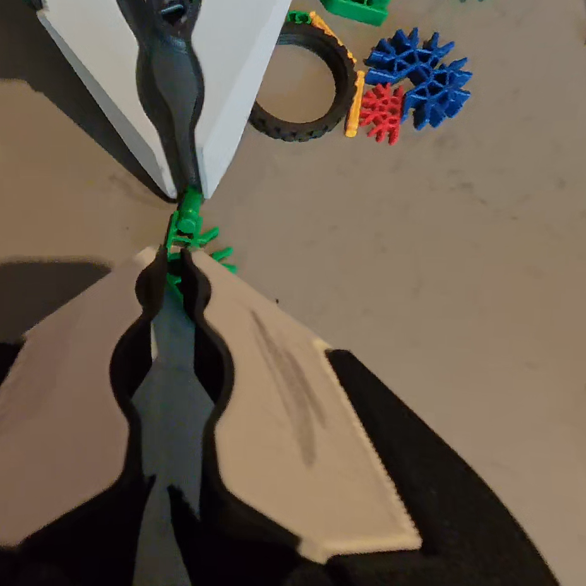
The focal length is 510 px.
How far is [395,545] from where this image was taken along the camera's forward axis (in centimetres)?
6.8

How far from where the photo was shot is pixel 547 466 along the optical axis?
0.182m

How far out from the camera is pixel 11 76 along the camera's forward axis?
0.527 ft

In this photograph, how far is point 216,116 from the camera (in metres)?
0.138

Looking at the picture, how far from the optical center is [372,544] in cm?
6.7

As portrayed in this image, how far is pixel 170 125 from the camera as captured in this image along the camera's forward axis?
14.9cm

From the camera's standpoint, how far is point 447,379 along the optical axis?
7.09 inches

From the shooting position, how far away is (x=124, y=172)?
16.5 centimetres
